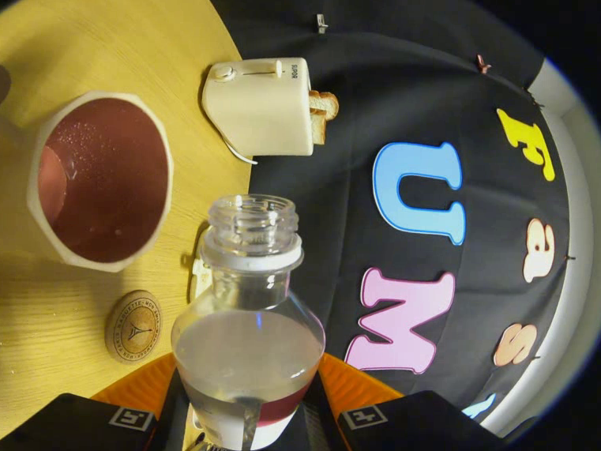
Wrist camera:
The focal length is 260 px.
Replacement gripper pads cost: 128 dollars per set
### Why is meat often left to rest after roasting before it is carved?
Resting helps the meat keep more of its juices when it is cut.

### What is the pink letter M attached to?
The pink letter M is on the black cloth backdrop.

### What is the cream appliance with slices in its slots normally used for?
Toasting bread.

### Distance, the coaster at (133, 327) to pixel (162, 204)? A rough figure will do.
0.20 m

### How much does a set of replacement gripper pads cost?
128 dollars.

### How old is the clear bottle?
I can't tell the bottle's age from the photo.

